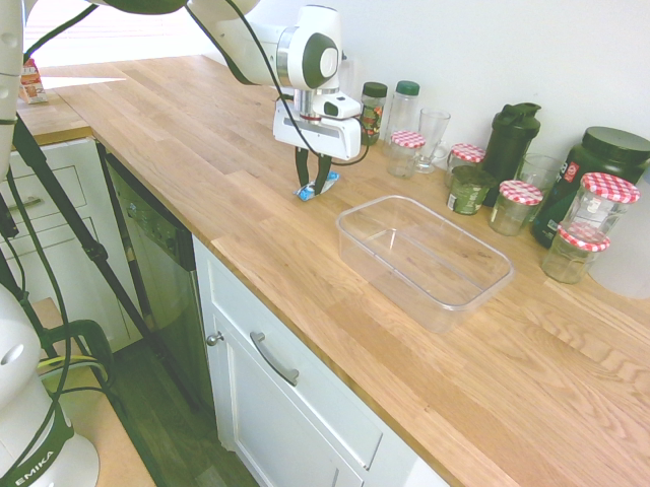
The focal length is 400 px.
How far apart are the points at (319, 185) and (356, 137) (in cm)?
13.4
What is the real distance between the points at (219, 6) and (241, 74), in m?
0.227
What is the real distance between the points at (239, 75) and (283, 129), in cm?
17.0
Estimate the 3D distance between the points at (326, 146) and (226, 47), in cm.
25.3
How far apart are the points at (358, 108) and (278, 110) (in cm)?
17.4
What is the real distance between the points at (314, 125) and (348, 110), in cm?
8.7
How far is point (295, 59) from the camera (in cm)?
61.7
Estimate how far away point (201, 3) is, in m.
0.455
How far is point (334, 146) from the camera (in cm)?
76.7
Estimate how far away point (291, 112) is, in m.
0.798
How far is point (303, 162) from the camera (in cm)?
84.5
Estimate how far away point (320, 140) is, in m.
0.782
